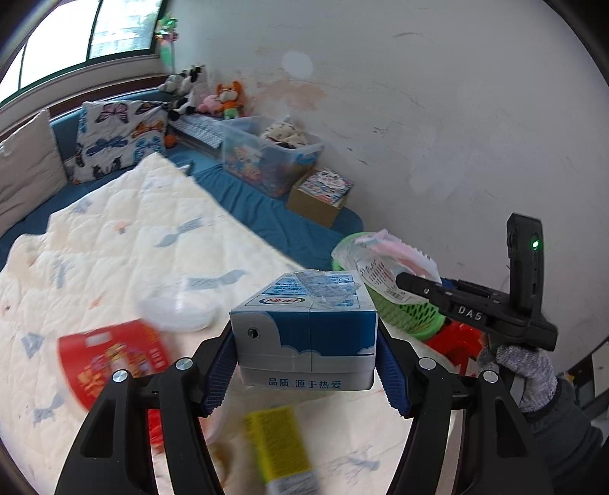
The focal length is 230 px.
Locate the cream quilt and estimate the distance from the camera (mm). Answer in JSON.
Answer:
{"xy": [133, 236], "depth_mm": 287}

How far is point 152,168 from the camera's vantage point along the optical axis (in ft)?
1.27

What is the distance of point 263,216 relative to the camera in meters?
0.88

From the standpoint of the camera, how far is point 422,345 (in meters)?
0.30

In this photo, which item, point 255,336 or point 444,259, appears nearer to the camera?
point 255,336

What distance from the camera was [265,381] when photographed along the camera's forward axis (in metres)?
0.10

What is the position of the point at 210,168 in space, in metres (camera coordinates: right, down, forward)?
(-0.459, -0.449, 1.033)

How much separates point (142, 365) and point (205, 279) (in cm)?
15.0

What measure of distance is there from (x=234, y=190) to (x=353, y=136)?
57.4 cm

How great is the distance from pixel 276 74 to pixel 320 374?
1297mm

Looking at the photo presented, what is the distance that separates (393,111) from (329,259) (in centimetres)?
67.2

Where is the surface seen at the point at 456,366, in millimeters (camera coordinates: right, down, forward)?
(848, 595, 1000)

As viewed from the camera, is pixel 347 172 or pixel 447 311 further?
pixel 347 172

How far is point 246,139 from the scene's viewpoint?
876 millimetres

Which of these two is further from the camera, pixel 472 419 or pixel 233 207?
pixel 233 207

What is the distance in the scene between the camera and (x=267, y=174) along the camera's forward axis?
933 mm

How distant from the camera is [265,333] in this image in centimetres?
9.5

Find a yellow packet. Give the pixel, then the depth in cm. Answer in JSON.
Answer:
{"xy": [281, 445], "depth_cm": 13.7}

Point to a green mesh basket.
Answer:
(403,315)

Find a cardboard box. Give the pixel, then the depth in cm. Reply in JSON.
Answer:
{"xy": [320, 194], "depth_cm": 95.9}

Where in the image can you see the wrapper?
[380,259]

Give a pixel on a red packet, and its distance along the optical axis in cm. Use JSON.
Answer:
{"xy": [113, 357], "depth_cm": 12.9}

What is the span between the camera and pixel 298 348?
9.3 cm
